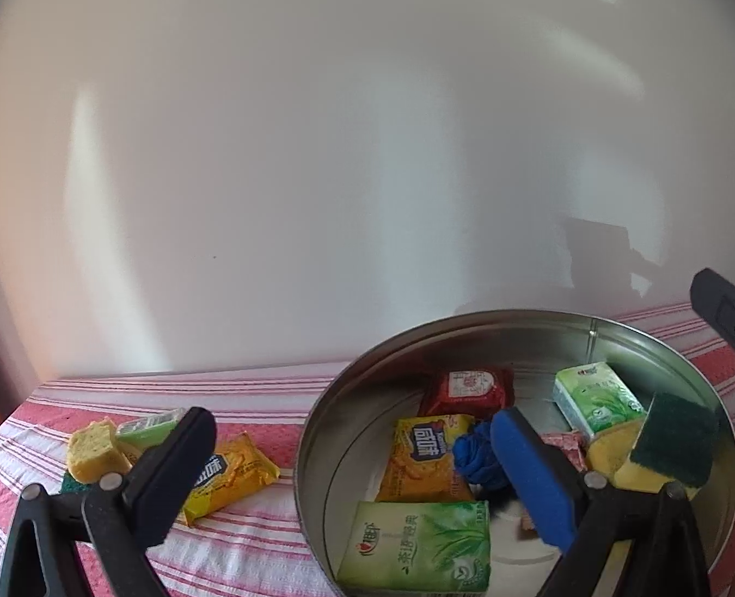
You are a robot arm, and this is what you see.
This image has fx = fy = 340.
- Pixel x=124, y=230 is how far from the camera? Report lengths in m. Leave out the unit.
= 0.305
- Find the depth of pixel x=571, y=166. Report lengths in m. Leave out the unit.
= 0.263
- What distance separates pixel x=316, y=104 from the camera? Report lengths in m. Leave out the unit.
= 0.259
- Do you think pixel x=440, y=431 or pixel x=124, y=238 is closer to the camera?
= pixel x=440, y=431
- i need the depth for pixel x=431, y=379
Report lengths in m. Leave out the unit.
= 0.256
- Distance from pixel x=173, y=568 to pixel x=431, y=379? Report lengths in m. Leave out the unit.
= 0.235
